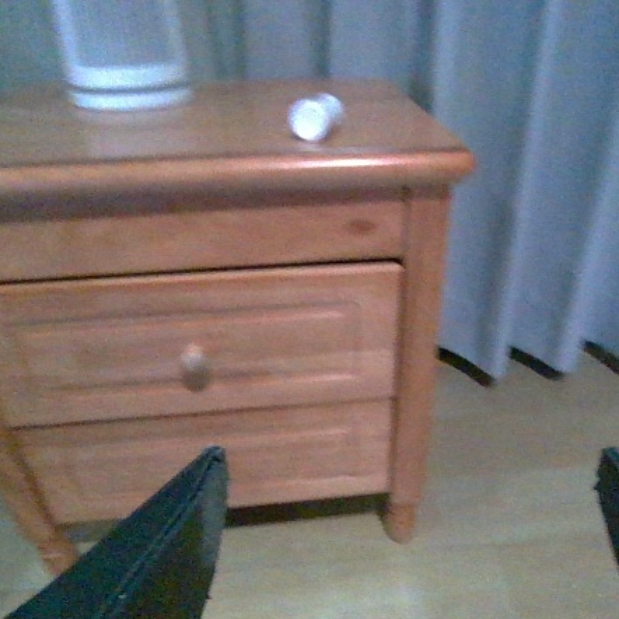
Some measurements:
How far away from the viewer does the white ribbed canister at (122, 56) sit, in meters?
0.566 m from the camera.
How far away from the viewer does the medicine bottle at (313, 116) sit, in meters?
0.442 m from the camera.
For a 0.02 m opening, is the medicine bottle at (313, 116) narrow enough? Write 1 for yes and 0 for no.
0
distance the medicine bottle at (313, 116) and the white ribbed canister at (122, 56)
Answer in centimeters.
Roughly 26.6 cm.
